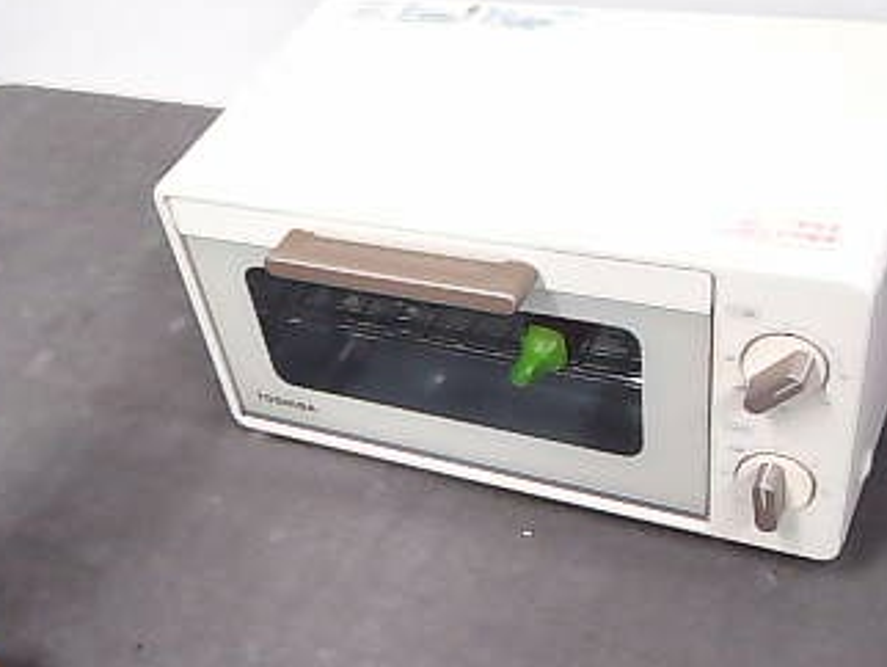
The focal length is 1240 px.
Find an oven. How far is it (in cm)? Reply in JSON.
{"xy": [566, 243], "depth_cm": 55.6}
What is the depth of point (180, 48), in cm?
108.1
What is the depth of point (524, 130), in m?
0.622
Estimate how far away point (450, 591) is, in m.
0.687
